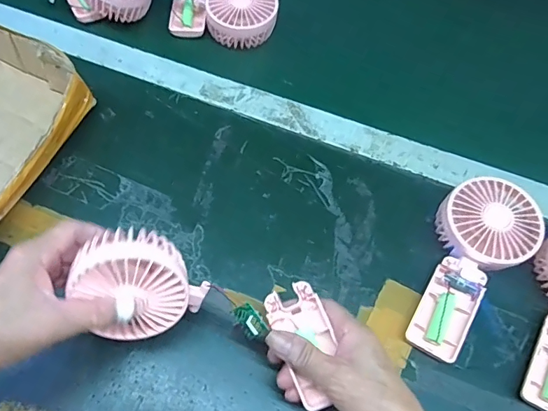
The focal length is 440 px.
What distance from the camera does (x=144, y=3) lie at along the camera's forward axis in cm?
56.2

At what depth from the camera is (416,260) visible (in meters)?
0.461

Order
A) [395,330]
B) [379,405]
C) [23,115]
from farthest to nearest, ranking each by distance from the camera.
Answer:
[23,115]
[395,330]
[379,405]

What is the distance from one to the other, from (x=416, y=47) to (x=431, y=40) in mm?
24

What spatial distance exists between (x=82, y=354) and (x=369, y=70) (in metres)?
0.714

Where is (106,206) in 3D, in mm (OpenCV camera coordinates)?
(-175, 2, 443)

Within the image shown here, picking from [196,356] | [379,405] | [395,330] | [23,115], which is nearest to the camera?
[379,405]

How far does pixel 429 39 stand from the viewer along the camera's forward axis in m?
0.830

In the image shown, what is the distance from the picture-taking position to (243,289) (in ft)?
1.375

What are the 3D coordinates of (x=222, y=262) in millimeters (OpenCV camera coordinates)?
(-53, 57, 431)

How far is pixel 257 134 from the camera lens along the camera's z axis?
51.0 cm

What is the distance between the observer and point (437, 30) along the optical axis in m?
0.823

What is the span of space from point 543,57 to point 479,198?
447mm

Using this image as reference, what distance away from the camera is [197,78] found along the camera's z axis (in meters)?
0.534

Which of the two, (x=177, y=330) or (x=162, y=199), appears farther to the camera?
(x=162, y=199)

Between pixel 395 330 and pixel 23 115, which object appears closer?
pixel 395 330

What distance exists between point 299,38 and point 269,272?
56.1 cm

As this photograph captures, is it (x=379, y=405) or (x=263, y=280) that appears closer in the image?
(x=379, y=405)

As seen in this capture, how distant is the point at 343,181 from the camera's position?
0.497 m

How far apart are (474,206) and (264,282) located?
21.2 centimetres

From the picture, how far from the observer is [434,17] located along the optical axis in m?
0.817

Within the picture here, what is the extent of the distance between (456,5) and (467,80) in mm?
125

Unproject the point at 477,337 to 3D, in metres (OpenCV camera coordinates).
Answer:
(0.187, 0.125, 0.437)
